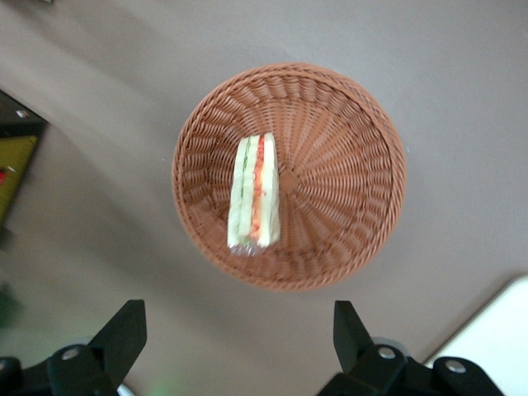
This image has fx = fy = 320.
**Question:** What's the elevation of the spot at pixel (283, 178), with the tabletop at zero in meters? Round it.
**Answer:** 0.02 meters

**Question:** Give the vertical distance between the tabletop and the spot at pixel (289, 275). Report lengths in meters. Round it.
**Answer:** 0.04 meters

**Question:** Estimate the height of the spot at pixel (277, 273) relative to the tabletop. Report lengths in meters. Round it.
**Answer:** 0.04 meters

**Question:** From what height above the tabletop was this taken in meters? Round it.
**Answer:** 0.45 meters

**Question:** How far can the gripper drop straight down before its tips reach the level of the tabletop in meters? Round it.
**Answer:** 0.31 meters

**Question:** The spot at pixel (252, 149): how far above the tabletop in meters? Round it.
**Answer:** 0.05 meters

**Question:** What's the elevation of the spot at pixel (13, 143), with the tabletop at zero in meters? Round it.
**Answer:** 0.05 meters

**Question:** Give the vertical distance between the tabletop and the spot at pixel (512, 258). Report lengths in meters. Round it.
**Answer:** 0.00 meters

